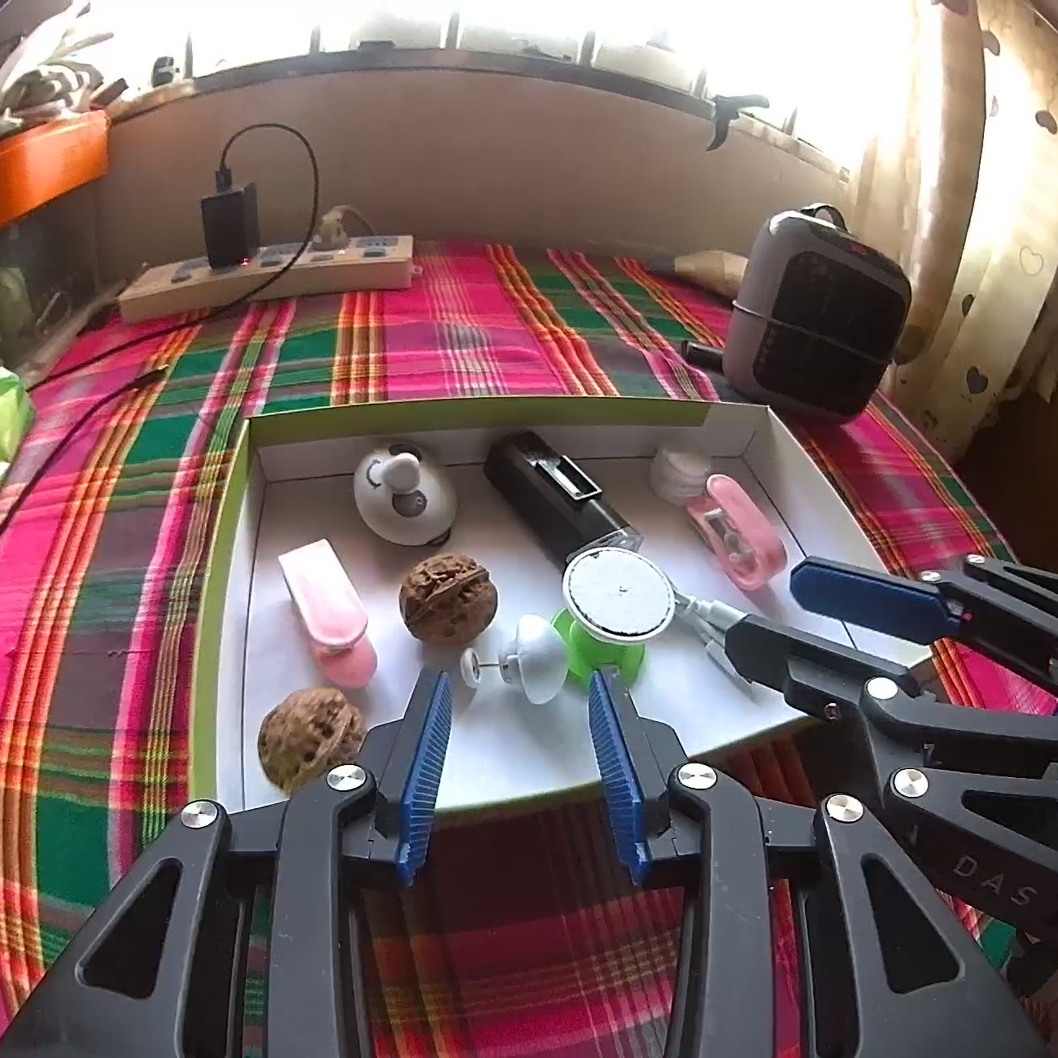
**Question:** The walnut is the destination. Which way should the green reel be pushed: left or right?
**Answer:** left

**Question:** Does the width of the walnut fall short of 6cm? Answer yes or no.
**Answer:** Yes.

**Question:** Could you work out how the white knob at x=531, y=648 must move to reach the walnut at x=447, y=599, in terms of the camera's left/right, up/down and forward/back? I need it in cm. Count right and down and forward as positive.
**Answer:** [-2.5, -1.3, +1.0]

